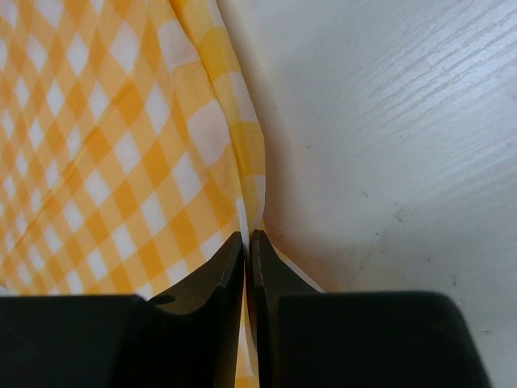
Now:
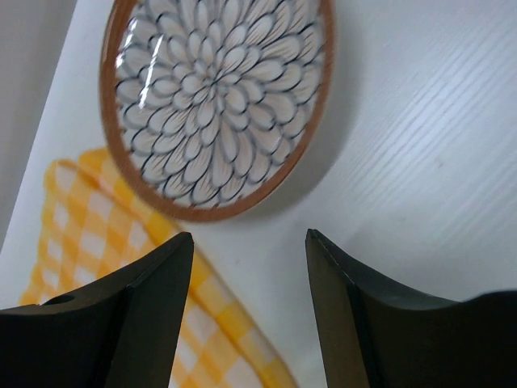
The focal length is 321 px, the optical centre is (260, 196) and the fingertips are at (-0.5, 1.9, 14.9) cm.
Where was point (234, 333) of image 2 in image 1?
[214, 71]
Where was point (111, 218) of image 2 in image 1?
out of view
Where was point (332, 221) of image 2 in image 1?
out of view
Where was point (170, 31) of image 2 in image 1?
out of view
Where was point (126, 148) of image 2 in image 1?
out of view
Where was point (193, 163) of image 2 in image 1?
out of view
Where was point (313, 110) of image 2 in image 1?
out of view
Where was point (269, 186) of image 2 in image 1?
out of view
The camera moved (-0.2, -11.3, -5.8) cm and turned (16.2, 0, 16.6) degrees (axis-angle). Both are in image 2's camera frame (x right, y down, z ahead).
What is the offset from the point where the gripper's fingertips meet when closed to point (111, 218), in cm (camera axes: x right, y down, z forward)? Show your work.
Same point in image 1: out of view, so can't triangulate
Depth: about 29.5 cm
Right of the camera = (x - centre x) * depth / focal length = (111 - 260) * 29.5 / 321 = -13.7 cm
Down from the camera = (y - centre y) * depth / focal length = (218 - 196) * 29.5 / 321 = 2.0 cm
Offset = (right, down, depth) - fingertips = (-13.7, 2.0, 29.5) - (-0.5, 1.9, 14.9) = (-13.2, 0.1, 14.6) cm
Between the fingers? no
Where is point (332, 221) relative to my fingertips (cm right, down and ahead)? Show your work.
Same point in image 1: out of view, so can't triangulate
Depth: about 20.5 cm
Right of the camera = (x - centre x) * depth / focal length = (332 - 260) * 20.5 / 321 = 4.6 cm
Down from the camera = (y - centre y) * depth / focal length = (221 - 196) * 20.5 / 321 = 1.6 cm
Offset = (right, down, depth) - fingertips = (4.6, 1.6, 20.5) - (-0.5, 1.9, 14.9) = (5.1, -0.3, 5.6) cm
Between the fingers? no
